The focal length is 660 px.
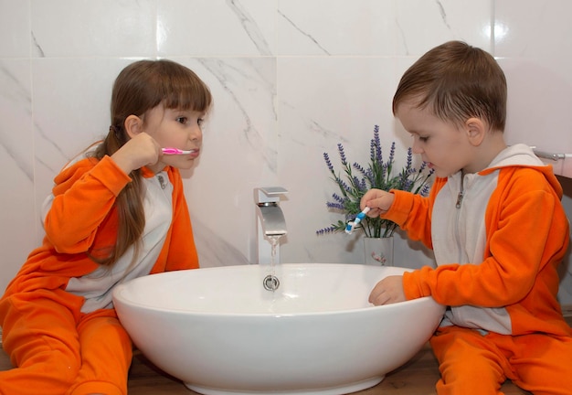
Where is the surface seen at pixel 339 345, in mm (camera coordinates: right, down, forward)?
(83, 230, 1033)

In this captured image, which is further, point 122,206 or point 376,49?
point 376,49

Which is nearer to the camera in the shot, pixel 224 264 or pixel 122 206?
pixel 122 206

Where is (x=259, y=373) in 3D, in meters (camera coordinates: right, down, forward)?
(-0.04, 0.28, 1.04)

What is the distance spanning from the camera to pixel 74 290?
1336 mm

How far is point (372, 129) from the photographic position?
1.61m

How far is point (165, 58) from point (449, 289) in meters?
0.83

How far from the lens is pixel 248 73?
156cm

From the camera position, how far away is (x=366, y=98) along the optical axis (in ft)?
5.25

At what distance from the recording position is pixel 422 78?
1262 millimetres

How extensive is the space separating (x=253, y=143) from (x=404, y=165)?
1.23 ft

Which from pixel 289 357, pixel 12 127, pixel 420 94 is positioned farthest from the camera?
pixel 12 127

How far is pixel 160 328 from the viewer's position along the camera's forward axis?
1.05 meters

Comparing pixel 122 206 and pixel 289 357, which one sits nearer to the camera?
pixel 289 357

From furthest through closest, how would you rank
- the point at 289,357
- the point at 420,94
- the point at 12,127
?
the point at 12,127 > the point at 420,94 > the point at 289,357

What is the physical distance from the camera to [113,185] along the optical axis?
3.95 ft

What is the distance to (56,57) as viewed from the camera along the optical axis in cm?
150

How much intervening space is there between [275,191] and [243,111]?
323 mm

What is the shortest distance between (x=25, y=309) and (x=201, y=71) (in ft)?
2.14

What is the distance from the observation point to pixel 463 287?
116cm

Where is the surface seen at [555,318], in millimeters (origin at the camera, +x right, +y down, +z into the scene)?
(504, 227, 1240)

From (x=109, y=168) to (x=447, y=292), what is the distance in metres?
0.64

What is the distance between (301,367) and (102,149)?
25.9 inches
